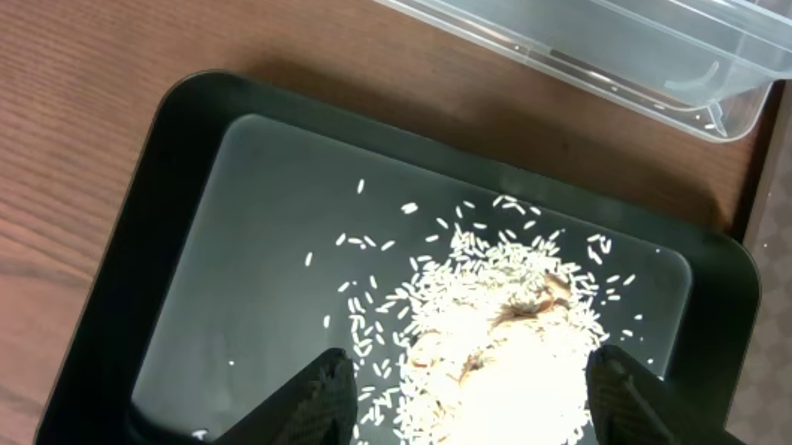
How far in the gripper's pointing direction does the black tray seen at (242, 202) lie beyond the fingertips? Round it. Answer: 6 in.
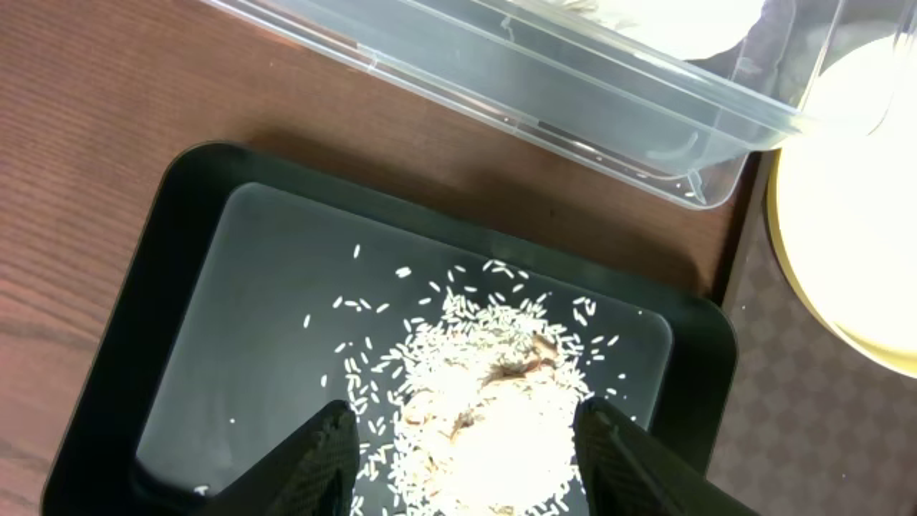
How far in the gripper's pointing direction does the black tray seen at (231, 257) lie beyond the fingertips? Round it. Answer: 6 in.
